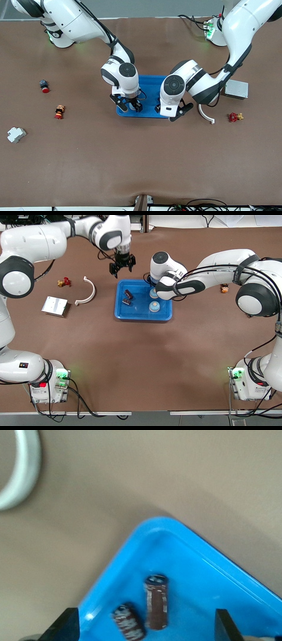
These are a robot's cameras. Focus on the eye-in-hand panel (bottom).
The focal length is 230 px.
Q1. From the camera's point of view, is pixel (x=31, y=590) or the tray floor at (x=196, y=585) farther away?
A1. pixel (x=31, y=590)

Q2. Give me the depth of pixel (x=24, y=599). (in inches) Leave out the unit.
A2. 14.0

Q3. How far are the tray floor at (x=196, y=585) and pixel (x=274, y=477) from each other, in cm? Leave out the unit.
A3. 15.1

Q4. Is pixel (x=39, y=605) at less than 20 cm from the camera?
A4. no

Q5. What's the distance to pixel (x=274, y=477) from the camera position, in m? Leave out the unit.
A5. 0.227

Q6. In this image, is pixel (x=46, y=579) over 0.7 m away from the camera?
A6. no

